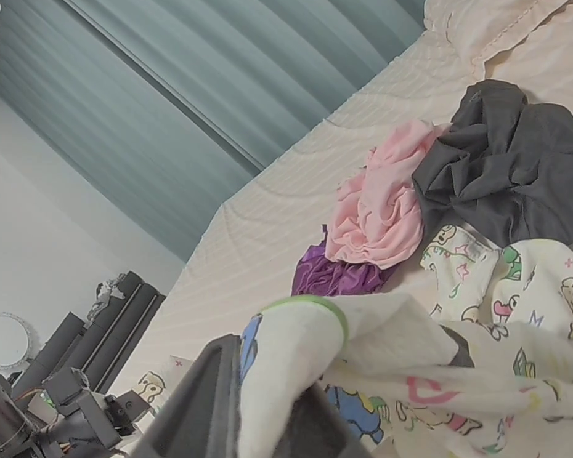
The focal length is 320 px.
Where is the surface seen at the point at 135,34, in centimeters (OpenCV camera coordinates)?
(-89.1, -115.8, 154.5)

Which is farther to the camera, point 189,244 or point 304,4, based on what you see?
point 189,244

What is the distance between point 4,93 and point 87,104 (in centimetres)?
133.9

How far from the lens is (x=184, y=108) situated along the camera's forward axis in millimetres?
1866

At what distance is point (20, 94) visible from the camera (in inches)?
85.51

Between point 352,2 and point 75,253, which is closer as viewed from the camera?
point 352,2

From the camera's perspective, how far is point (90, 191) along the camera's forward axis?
2.734 m

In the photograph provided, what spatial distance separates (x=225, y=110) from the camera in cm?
180.0

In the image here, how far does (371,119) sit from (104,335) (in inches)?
104.36

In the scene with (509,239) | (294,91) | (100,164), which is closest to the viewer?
(509,239)

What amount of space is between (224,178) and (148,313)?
1538 millimetres

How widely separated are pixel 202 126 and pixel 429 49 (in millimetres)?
1462

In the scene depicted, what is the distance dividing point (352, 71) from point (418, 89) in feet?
2.584

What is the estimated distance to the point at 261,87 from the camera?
1.634 m

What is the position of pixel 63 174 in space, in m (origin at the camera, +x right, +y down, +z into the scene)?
(-2.152, -0.469, 2.598)

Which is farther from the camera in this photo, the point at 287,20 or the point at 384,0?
the point at 287,20

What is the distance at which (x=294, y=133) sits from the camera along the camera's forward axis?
1792mm

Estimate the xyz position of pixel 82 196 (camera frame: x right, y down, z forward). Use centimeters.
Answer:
(-195.7, -26.5, 267.5)

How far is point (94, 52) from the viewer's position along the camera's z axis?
168.3 centimetres

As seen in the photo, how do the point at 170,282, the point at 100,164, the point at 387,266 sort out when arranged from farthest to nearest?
the point at 170,282, the point at 100,164, the point at 387,266

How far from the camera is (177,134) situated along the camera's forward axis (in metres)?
1.997

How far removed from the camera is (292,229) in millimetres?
900

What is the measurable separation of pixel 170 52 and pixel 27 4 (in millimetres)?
1363
